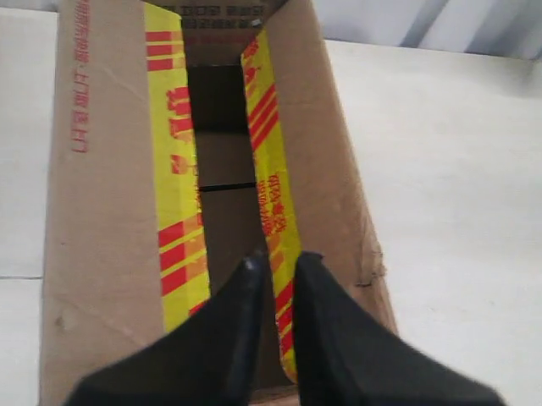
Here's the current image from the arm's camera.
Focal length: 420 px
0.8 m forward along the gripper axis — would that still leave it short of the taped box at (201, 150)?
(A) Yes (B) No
(B)
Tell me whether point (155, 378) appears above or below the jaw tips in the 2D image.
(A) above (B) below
(B)
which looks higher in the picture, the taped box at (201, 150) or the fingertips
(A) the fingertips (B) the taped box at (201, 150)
(B)
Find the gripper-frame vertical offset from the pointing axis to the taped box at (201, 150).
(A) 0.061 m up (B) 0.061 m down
(B)
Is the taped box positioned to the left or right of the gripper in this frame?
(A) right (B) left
(B)
